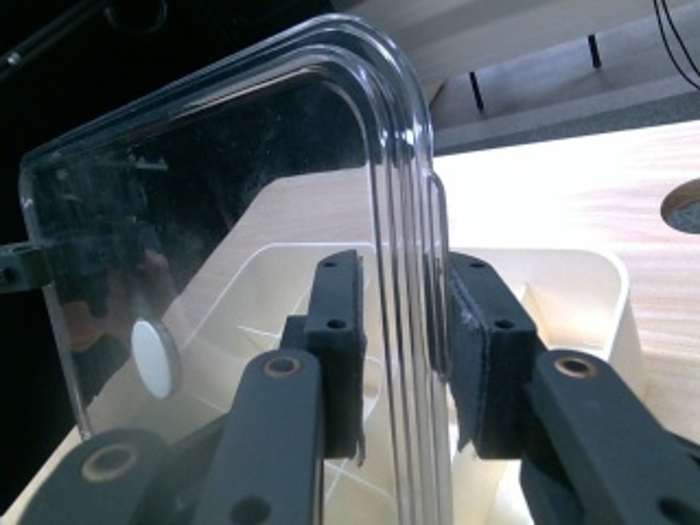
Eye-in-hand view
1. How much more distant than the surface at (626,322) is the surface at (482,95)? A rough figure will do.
Approx. 67 in.
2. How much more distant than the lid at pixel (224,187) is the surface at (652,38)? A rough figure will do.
Approx. 51 in.
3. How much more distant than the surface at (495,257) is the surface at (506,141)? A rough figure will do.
Approx. 53 in.
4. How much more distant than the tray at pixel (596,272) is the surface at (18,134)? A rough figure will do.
Approx. 36 in.
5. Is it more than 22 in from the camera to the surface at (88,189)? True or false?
False.
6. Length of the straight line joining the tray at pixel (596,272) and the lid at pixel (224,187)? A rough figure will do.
Approx. 7 in.
